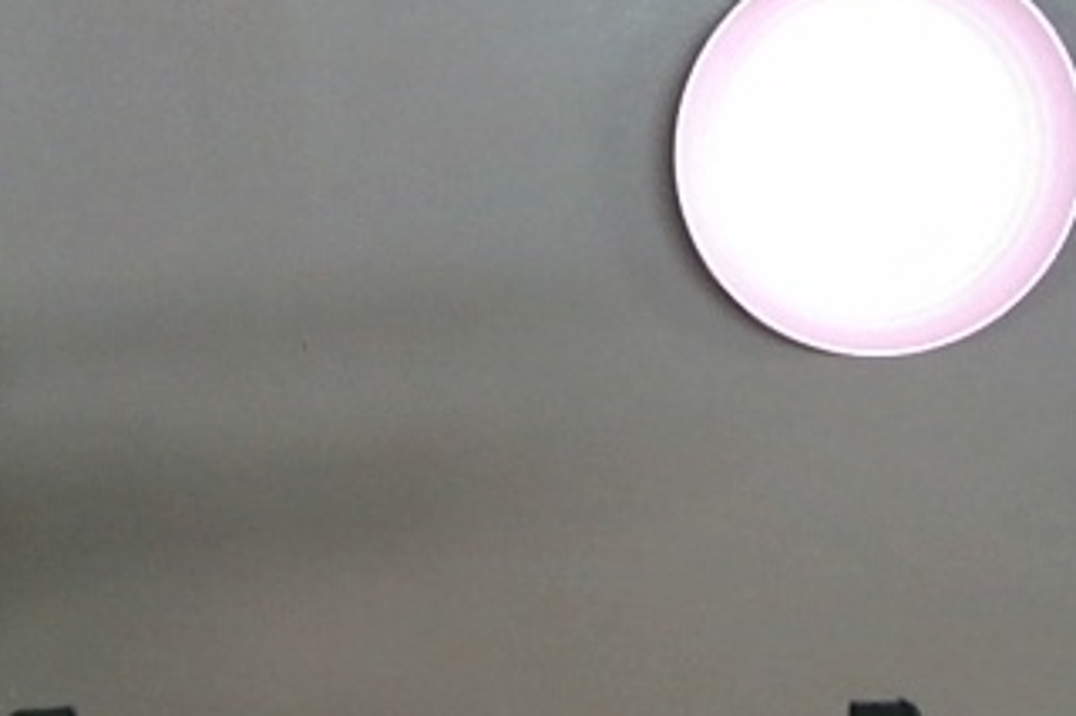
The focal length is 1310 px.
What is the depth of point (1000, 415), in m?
0.655
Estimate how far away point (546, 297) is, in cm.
65.3
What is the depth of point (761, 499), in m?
0.663
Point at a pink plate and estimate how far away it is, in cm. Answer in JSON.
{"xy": [882, 149], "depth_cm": 63.3}
